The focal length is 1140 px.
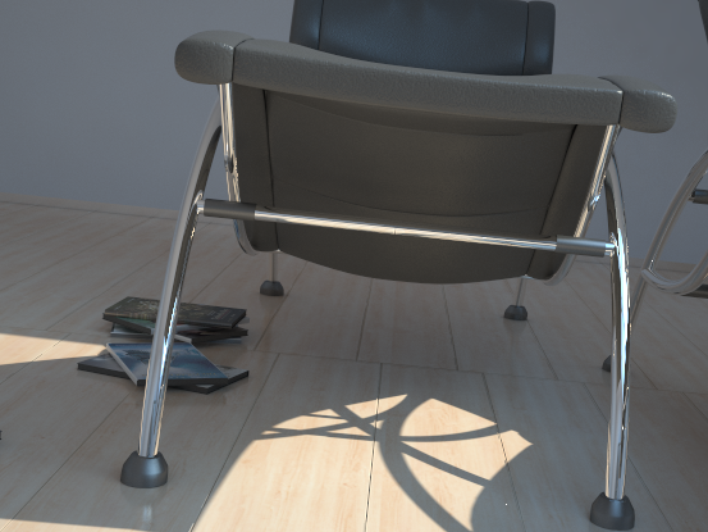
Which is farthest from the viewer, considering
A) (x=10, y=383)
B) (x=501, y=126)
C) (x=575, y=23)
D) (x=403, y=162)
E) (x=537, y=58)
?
(x=575, y=23)

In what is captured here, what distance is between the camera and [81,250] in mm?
4025

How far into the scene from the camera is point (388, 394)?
2.50 m

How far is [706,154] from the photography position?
2.21m

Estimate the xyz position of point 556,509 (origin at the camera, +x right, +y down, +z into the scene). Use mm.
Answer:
(337, 406, 1865)

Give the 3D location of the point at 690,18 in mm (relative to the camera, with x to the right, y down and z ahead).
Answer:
(1461, -1075, 4852)

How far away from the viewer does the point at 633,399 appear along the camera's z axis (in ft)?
8.67

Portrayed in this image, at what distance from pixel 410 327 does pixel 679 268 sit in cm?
221

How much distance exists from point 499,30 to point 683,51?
2049mm

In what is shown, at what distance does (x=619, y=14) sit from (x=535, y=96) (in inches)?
146

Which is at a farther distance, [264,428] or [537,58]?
[537,58]

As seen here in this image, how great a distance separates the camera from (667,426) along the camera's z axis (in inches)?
95.8

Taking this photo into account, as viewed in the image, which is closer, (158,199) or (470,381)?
(470,381)

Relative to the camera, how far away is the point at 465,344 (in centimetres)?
308

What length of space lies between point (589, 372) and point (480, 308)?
0.80 meters

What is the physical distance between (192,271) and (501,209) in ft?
5.93

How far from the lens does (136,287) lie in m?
3.45

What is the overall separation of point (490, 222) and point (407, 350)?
2.51 ft

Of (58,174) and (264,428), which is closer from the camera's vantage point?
(264,428)

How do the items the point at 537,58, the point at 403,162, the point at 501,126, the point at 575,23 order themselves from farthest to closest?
the point at 575,23, the point at 537,58, the point at 403,162, the point at 501,126

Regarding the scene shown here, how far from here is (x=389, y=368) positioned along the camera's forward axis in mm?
2733

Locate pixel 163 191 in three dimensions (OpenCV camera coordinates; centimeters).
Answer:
(-83, -32, 507)

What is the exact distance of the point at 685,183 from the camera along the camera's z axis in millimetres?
2357
